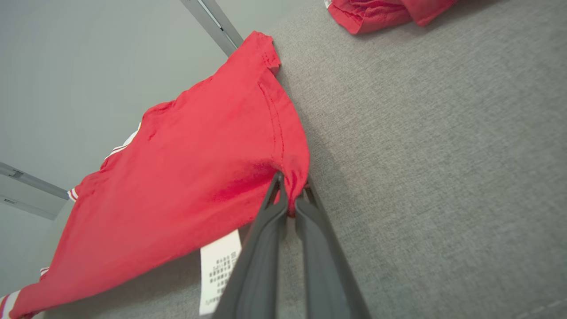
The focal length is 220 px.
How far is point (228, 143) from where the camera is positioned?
191 millimetres

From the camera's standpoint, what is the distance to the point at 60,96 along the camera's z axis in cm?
69.0

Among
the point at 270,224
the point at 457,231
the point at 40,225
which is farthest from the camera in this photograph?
the point at 40,225

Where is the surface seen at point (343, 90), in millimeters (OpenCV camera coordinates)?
(49, -55, 176)

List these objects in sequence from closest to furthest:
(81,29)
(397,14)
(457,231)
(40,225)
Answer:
(457,231), (397,14), (81,29), (40,225)

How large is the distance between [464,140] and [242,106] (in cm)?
17.5

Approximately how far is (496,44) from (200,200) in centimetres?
22.7

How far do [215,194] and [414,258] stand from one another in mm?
131

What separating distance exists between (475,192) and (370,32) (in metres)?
0.161

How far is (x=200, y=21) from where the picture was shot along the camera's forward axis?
638 millimetres

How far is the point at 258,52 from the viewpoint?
0.871 ft

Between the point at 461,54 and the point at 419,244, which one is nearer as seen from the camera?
the point at 419,244

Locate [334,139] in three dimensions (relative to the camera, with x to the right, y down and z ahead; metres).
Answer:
(0.037, -0.014, 0.158)

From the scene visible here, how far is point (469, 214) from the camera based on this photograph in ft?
0.334

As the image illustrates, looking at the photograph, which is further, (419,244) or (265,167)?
(265,167)

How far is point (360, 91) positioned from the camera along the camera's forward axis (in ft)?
0.546

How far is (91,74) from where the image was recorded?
26.31 inches

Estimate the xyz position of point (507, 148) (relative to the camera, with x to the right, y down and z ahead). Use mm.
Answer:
(112, -5, 105)

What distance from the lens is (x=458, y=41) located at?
0.145 metres

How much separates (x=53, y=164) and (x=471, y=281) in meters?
1.271

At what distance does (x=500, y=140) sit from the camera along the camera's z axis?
0.108m

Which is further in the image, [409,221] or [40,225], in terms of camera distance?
[40,225]

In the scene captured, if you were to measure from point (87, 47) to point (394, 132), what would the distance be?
860mm
